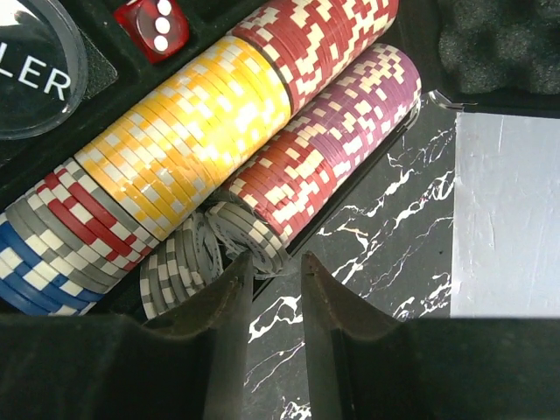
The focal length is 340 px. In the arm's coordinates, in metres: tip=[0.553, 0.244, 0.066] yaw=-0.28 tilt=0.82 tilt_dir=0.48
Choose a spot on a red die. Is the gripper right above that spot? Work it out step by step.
Red die: pixel (156, 24)
Spot straight below the gripper: (277, 259)
Error right in the image ≈ -0.038 m
Error up in the image ≈ 0.089 m
Image right, in the arm's axes = (cos(yaw), sin(yaw)) = (cos(-0.28), sin(-0.28)) = (0.961, -0.276)
Image up, in the arm's axes = (-sin(yaw), cos(yaw)) = (0.276, 0.961)
Move = error right · image right + error up · image up = -0.038 · (0.961, -0.276) + 0.089 · (0.276, 0.961) = (-0.012, 0.096) m
Goal = tip + move = (0.553, 0.244) + (-0.012, 0.096) = (0.541, 0.340) m
Distance to move = √((-0.012)² + 0.096²) = 0.097 m
Lined up (within 0.02 m)? 0.097 ≥ 0.02, so no
